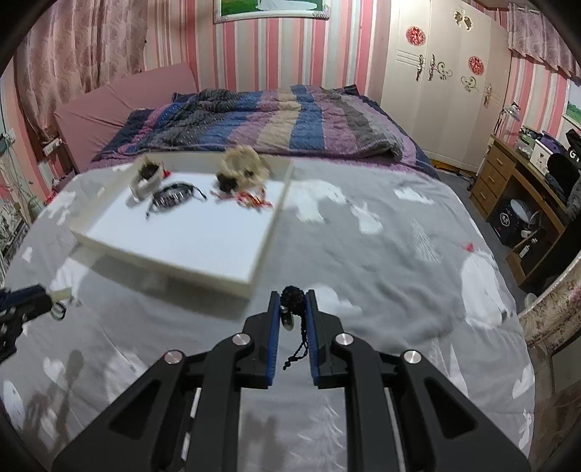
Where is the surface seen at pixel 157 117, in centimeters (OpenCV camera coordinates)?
(-98.9, -89.4, 125.8)

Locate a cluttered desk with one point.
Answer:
(523, 174)

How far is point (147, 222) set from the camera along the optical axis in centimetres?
29.1

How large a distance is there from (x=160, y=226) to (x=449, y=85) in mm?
2665

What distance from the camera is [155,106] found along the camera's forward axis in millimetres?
1623

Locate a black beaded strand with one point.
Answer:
(293,296)

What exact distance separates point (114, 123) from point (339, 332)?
6.745 feet

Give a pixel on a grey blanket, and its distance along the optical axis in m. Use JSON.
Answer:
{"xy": [381, 261], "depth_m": 0.257}

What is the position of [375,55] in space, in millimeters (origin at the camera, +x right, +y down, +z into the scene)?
(941, -2033, 1727)

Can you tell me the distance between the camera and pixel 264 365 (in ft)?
0.210

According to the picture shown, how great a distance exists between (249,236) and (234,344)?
21.7 cm

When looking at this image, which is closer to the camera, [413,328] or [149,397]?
[149,397]

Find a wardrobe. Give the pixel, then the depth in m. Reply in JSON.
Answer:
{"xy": [447, 91], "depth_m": 1.500}

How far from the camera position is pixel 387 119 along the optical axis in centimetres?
143.6

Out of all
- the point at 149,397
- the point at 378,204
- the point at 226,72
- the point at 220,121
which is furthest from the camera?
the point at 226,72

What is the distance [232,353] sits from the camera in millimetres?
65

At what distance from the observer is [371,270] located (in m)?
0.249

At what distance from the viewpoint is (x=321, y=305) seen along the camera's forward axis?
219mm

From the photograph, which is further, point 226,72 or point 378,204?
point 226,72

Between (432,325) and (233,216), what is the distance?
28.7 centimetres

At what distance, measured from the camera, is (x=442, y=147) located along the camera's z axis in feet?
6.475
